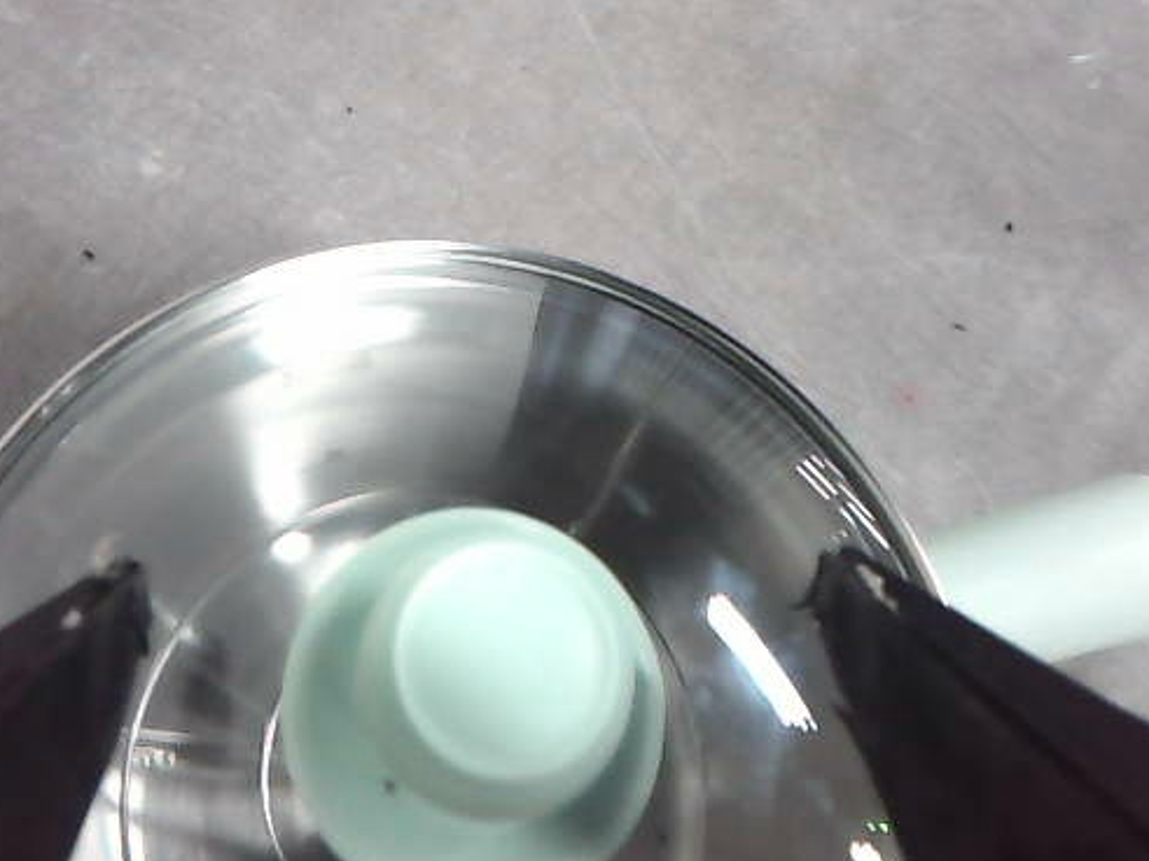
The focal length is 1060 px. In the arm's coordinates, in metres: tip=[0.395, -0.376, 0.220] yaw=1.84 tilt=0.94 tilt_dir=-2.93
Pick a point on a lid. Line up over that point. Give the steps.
Lid: at (325, 400)
Where the gripper would land: (495, 586)
Offset right in the image: about -0.027 m
Offset up in the image: about 0.050 m
Image right, in the arm's axes = (cos(yaw), sin(yaw)) = (cos(1.84), sin(1.84)) = (-0.266, 0.964)
Image up, in the arm's axes = (-sin(yaw), cos(yaw)) = (-0.964, -0.266)
Move = offset right * image right + offset up * image up = -0.027 * (-0.266, 0.964) + 0.050 * (-0.964, -0.266) = (-0.041, -0.039) m
Goal = tip + move = (0.395, -0.376) + (-0.041, -0.039) = (0.354, -0.415) m
Length of the move = sqrt((-0.041)^2 + (-0.039)^2) = 0.057 m
Lined up before the move (within 0.02 m)? 0.057 >= 0.02, so no
